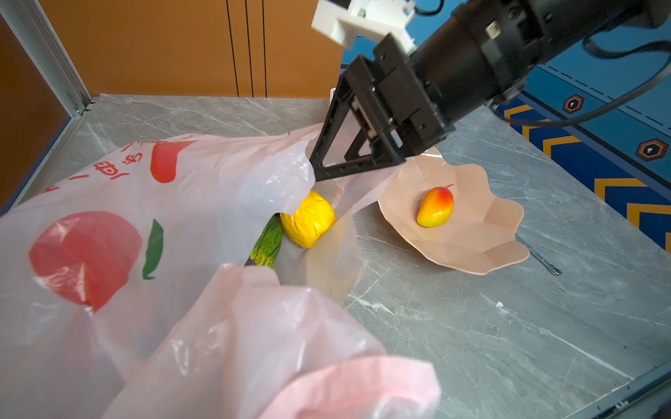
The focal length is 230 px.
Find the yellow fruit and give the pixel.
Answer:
(308, 219)

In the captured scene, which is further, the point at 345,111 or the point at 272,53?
the point at 272,53

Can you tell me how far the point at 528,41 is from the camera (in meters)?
0.123

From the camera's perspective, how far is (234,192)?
143mm

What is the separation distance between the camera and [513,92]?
13.6cm

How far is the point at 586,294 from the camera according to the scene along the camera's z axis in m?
0.391

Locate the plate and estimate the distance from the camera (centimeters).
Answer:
(500,233), 39.5 centimeters

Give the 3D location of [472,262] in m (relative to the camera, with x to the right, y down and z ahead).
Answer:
(0.214, 0.079, 0.351)

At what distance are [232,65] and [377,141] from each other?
1.863 feet

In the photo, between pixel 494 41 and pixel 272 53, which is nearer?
pixel 494 41

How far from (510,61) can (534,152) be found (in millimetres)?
738

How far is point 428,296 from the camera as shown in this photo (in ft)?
1.117

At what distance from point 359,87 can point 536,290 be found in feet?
1.437

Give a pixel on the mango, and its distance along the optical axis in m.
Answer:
(435,206), 0.409 m

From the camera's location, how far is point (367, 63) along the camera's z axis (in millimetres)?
144

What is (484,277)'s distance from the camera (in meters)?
0.377

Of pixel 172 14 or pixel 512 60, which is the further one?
pixel 172 14

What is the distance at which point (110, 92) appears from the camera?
533mm

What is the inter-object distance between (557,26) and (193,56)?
637 millimetres

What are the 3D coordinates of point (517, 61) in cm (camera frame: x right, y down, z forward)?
(10.2, -7.3, 12.7)
